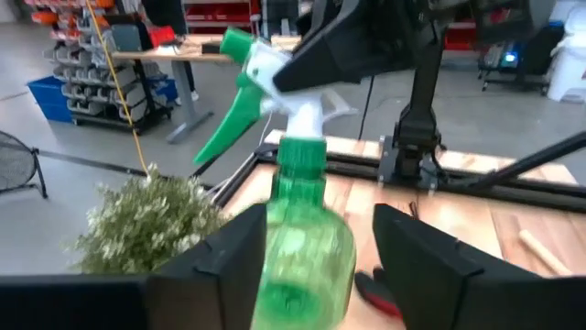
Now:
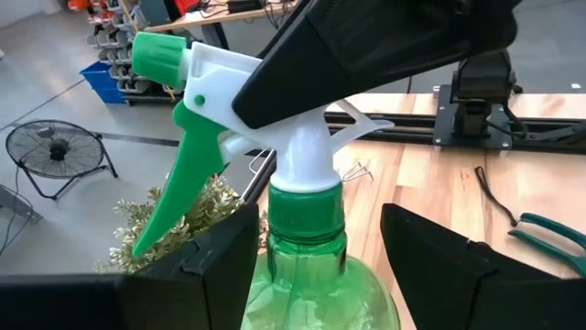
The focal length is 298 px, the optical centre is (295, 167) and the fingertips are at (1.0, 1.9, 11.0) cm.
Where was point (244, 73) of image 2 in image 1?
[281, 62]
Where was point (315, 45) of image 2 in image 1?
[327, 53]
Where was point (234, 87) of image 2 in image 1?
[275, 68]
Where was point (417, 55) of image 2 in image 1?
[374, 66]
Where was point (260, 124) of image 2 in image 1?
[289, 88]
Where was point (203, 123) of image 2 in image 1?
[254, 87]
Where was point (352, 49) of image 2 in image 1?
[343, 58]
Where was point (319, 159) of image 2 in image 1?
[315, 122]
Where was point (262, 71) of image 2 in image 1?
[295, 62]
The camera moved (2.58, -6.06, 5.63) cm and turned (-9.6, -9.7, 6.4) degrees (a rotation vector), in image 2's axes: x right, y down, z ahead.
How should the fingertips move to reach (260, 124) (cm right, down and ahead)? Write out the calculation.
In image 1: (289, 88)
Lens distortion: small
Corrected for the turn = (289, 88) rotated by (9.6, 9.7, -6.4) degrees = (329, 29)
Shift in y = 29 - 124 = -95 px
Pixels from centre = 29 - 167 = -138 px
Depth = (focal length · move down - pixels from centre · move ahead) / shift = (298 · (-6.06) - (-138) · 5.63) / (-95) = (-1805.88 - (-776.94)) / (-95) = -1028.94 / (-95) = 10.8 cm
Right of the camera = (x - centre x) · depth / focal length = (260 - 295) · 10.8 / 298 = -1.3 cm
Down from the camera = (y - centre y) · depth / focal length = (124 - 167) · 10.8 / 298 = -1.6 cm
From the fingertips = (right, down, depth) - fingertips = (-1.3, -1.6, 10.8) - (1.0, 1.9, 11.0) = (-2.3, -3.5, -0.2) cm
Between the fingers? no
